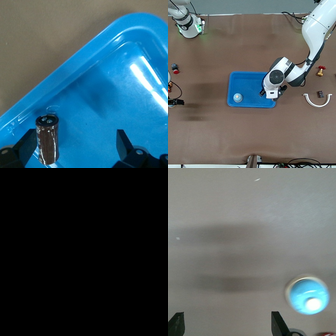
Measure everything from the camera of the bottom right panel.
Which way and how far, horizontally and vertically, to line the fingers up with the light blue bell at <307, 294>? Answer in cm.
Right: 11.9cm, up: 0.1cm
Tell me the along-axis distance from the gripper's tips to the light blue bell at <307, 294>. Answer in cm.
Approximately 6.1cm
